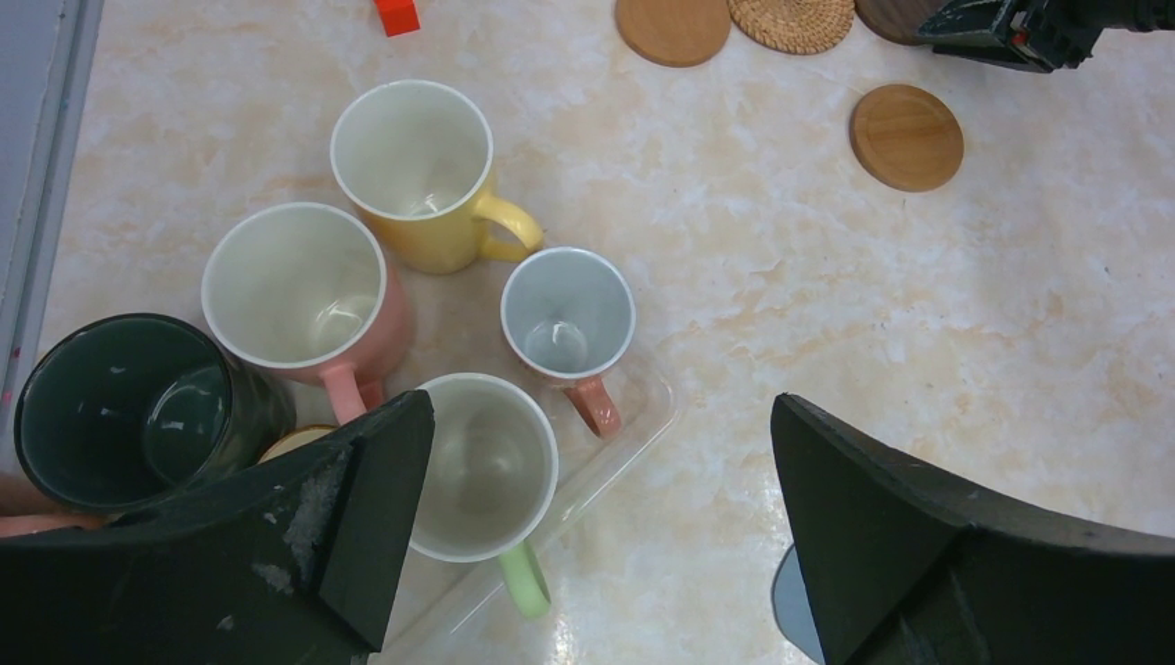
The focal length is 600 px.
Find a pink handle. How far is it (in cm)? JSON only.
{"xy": [585, 394], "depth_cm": 30.8}
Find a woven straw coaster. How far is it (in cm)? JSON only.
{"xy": [780, 31], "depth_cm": 46.7}
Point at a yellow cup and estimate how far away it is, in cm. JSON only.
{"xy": [409, 139], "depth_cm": 34.3}
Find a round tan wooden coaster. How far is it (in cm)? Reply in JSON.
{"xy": [904, 125], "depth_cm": 45.6}
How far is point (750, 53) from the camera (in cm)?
46.5
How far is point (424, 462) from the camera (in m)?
0.14
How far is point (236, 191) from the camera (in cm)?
39.1
